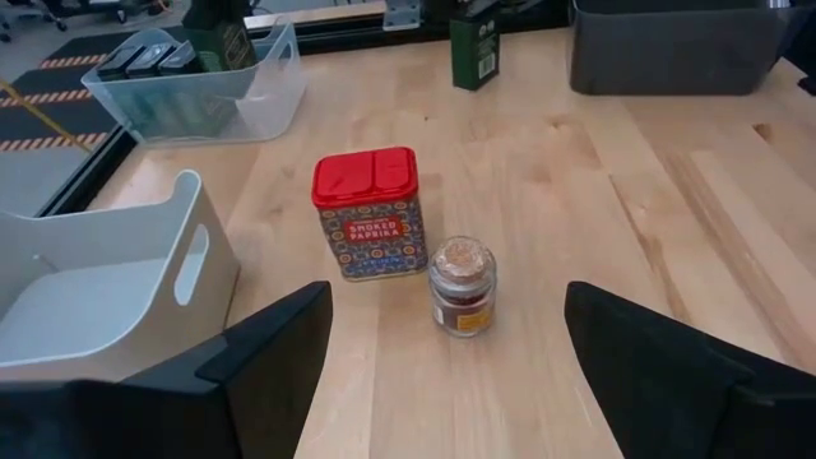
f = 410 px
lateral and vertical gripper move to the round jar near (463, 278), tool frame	1.7 cm to the right and 4.4 cm down
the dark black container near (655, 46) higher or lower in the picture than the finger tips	higher
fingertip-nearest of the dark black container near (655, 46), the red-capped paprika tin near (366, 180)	the red-capped paprika tin
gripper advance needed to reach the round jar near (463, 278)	10.6 cm
